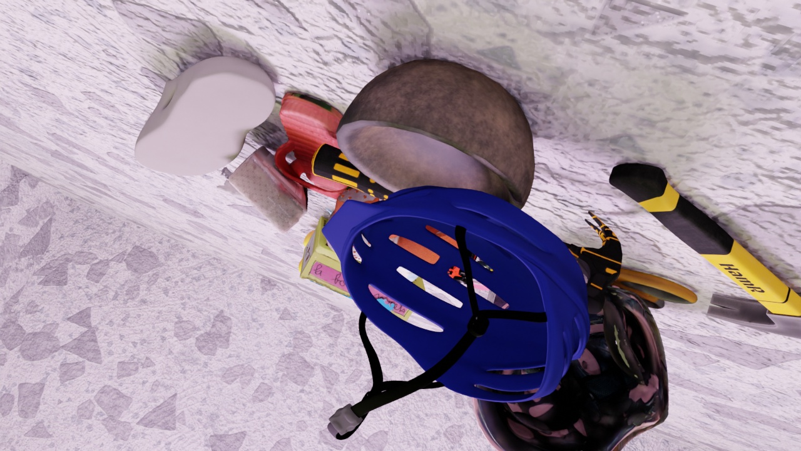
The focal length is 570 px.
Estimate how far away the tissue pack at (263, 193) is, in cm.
73.2
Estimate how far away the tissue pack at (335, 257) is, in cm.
93.5
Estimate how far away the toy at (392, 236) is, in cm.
71.9
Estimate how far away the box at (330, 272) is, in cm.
106.0
